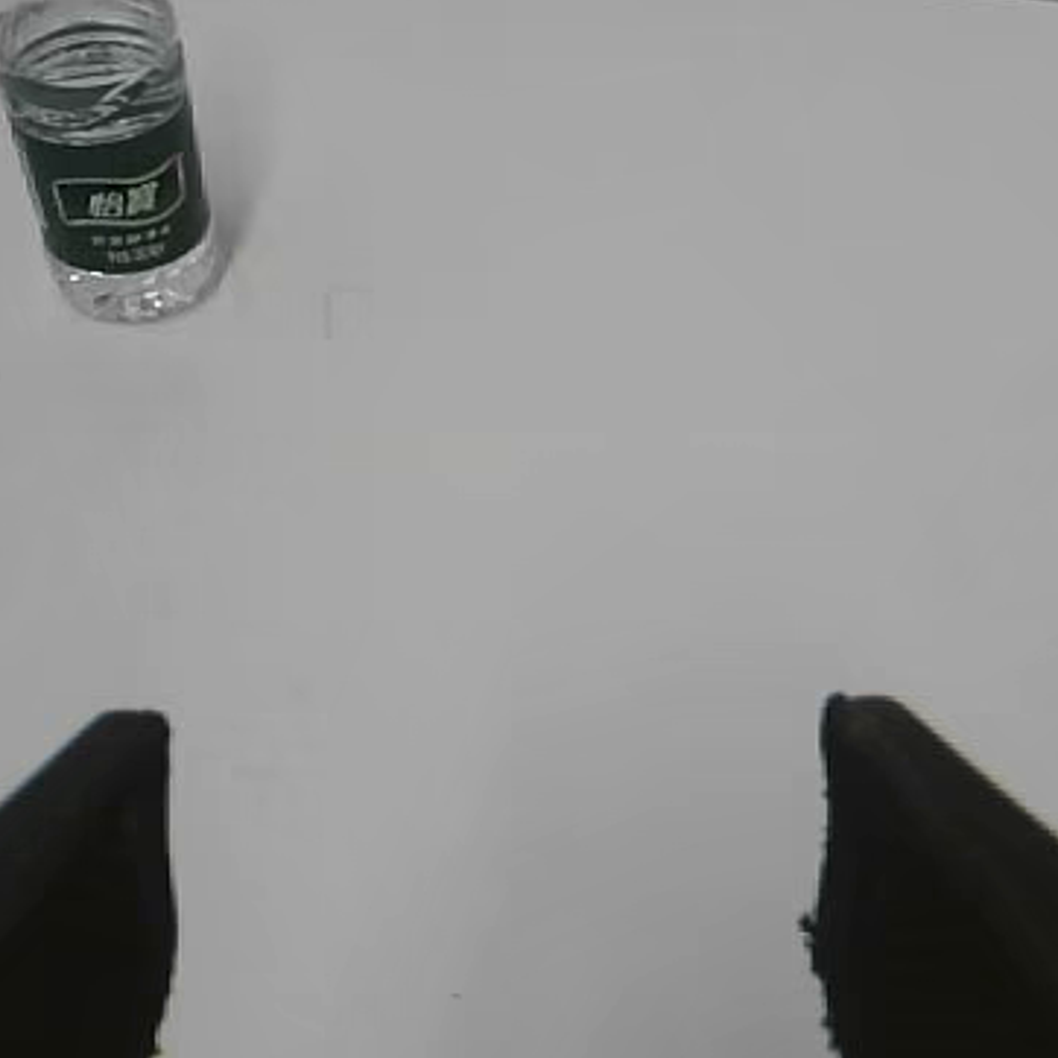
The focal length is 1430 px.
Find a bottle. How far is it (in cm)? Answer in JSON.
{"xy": [80, 16], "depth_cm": 41.9}
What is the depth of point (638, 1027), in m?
0.350
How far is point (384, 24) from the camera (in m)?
0.627
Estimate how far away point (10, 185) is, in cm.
54.5
